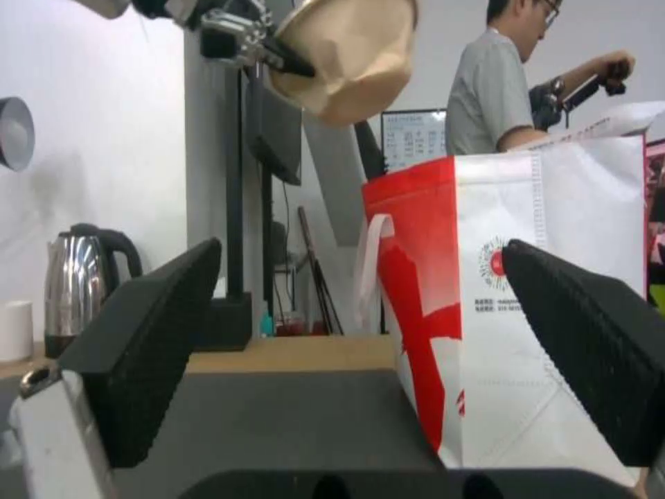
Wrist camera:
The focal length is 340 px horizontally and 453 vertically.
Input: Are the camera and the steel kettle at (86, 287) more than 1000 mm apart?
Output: No
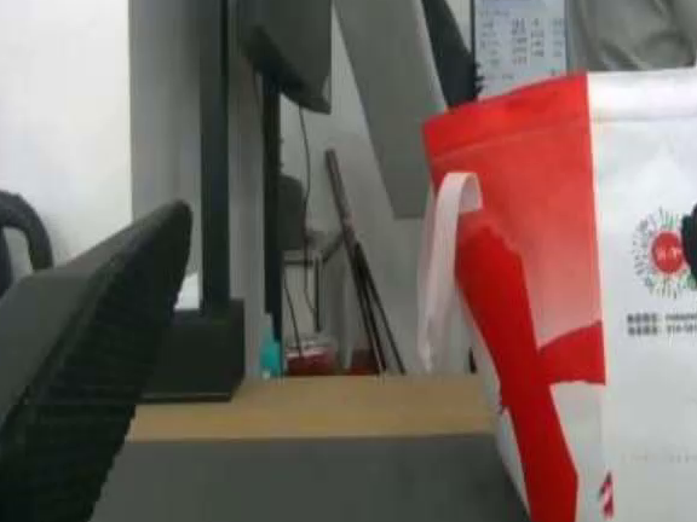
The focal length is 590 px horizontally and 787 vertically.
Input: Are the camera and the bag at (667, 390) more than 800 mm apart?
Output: No
